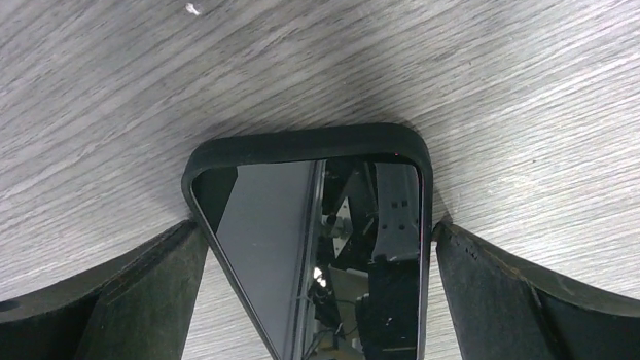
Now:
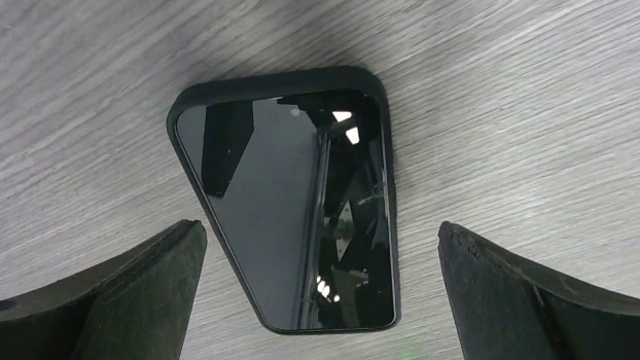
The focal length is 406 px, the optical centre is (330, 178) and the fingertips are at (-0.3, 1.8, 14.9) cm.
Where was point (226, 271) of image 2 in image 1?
[224, 310]
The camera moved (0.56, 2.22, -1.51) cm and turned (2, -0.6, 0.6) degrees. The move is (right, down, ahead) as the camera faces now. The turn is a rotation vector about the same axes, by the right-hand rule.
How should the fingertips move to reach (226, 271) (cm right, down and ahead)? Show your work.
Match in image 1: (224, 310)
Lens distortion: small
With the camera's turn undone = (224, 310) rotated by (-2, 0.6, -0.6) degrees = (229, 327)
Shift in y = 327 - 271 = 56 px
Pixels from centre = 327 - 178 = 149 px
Depth = (focal length · move down - pixels from centre · move ahead) / shift = (406 · 2.22 - 149 · (-1.51)) / 56 = (901.32 - (-224.99)) / 56 = 1126.31 / 56 = 20.1 cm
Right of the camera = (x - centre x) · depth / focal length = (226 - 330) · 20.1 / 406 = -5.1 cm
Down from the camera = (y - centre y) · depth / focal length = (271 - 178) · 20.1 / 406 = 4.6 cm
Offset = (right, down, depth) - fingertips = (-5.1, 4.6, 20.1) - (-0.3, 1.8, 14.9) = (-4.8, 2.8, 5.2) cm
Is that point where the fingertips would close? no
